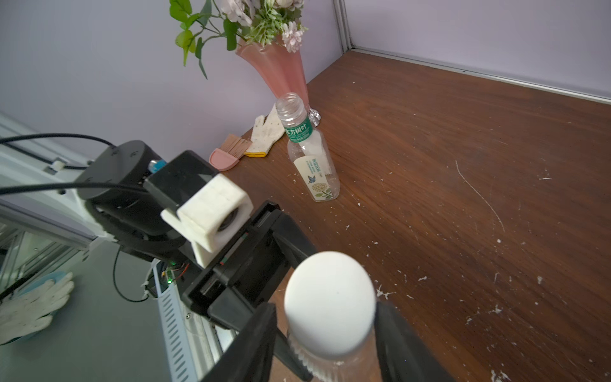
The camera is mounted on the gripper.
Operator: Which would a lidar pulse from the camera bounce back from later: the white bottle cap at pixel 329,296 or the labelled bottle at pixel 308,150?
Robot: the labelled bottle
Operator: Pulled directly away from the camera, would the white bottle cap at pixel 329,296 lead the way ahead of the pink vase?
Robot: no
Operator: Would an arrow drawn from the gripper pointing away from the pink vase aim to the right or left?
Robot: right
